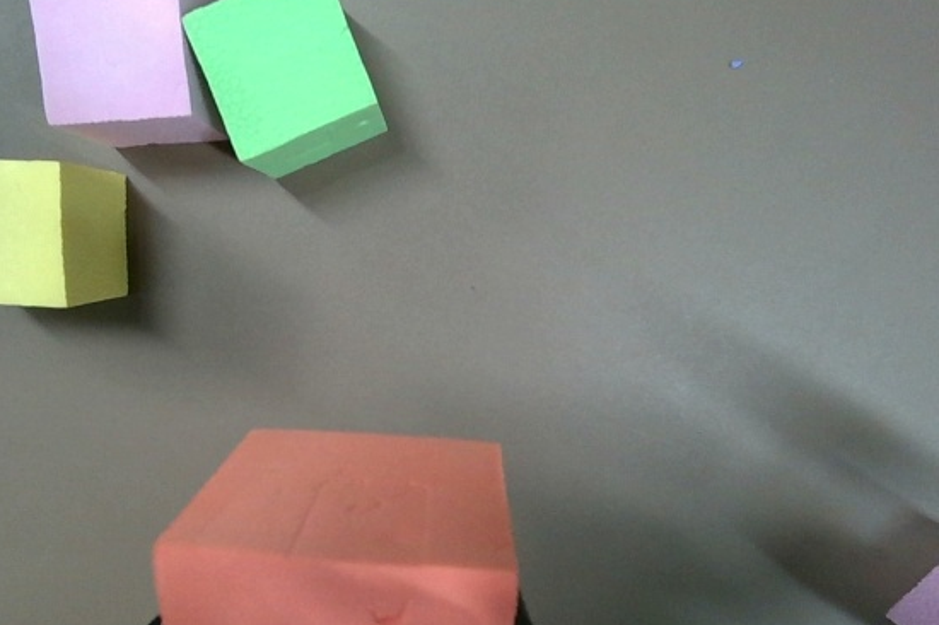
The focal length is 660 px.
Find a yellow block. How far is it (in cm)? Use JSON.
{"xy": [14, 233], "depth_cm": 27.2}
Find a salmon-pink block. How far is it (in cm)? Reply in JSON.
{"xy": [337, 574], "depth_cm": 11.1}
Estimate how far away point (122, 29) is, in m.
0.258
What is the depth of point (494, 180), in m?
0.322
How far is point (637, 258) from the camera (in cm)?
32.7
